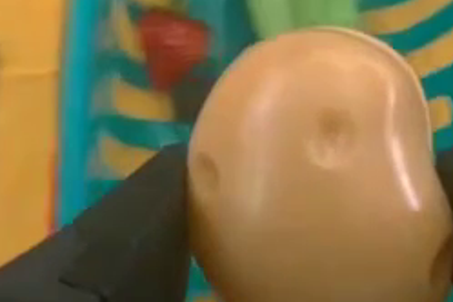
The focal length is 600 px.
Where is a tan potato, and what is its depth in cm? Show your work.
Pixel: (322, 195)
Endpoints: (191, 237), (439, 181)
Apparent span = √((439 - 191)² + (237 - 181)²) = 254 px
True span ≈ 4.0 cm
Distance from the camera = focal length · true span / apparent span = 600 · 4.0 / 254 = 9.4 cm
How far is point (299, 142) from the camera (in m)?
0.09
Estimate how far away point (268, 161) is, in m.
0.09
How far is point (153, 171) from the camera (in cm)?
9.2
